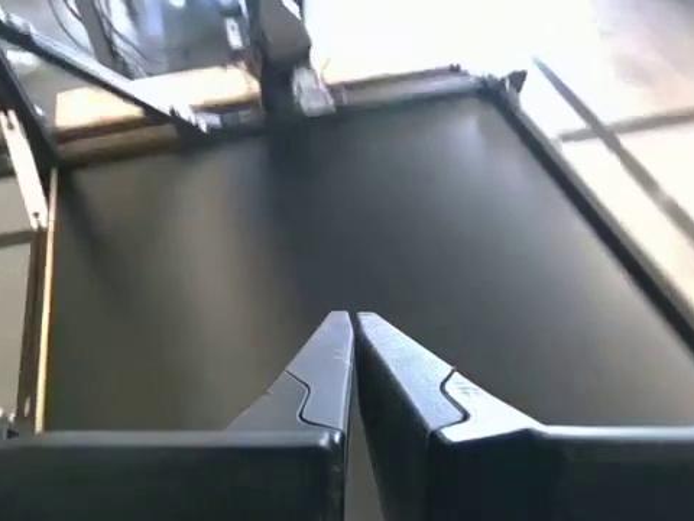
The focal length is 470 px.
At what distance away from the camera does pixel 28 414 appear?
1.527 ft

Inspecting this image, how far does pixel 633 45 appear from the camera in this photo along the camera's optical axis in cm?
247.9

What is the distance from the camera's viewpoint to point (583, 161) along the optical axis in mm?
1963

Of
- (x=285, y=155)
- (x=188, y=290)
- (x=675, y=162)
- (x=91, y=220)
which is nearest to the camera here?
(x=188, y=290)

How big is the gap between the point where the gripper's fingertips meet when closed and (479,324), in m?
0.478

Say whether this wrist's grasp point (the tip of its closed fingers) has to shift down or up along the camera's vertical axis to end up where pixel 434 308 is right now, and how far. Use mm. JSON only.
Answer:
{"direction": "down", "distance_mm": 40}

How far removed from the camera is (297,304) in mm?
561

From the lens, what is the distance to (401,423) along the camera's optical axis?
7.1 centimetres

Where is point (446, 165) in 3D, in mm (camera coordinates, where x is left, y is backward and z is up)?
(-147, -713, 142)

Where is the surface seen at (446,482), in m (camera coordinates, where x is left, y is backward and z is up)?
(-0.011, -0.056, -0.026)

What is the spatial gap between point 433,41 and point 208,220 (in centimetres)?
56.2

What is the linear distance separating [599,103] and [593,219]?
1853 mm

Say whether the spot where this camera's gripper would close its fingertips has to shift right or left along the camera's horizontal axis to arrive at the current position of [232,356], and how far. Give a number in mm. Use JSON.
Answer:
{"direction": "left", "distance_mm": 132}

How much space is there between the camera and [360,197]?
66.7 cm

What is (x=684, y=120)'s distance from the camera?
214.4 cm

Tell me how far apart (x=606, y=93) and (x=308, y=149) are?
206.3cm

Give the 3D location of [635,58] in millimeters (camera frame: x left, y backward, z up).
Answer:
(-1435, -2409, 1006)

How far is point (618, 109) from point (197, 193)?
2.159 metres

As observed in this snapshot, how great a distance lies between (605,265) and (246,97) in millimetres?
577

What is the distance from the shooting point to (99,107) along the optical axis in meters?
0.725

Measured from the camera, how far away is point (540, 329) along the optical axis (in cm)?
56.1

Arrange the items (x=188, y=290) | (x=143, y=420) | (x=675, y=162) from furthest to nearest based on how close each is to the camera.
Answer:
(x=675, y=162), (x=188, y=290), (x=143, y=420)

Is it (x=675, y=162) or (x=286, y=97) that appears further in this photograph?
(x=675, y=162)

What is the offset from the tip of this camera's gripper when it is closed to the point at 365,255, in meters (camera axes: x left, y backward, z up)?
(-0.019, -0.498, 0.024)

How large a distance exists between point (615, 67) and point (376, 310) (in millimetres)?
2424

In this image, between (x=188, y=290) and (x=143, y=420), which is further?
(x=188, y=290)

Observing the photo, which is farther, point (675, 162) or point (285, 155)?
point (675, 162)
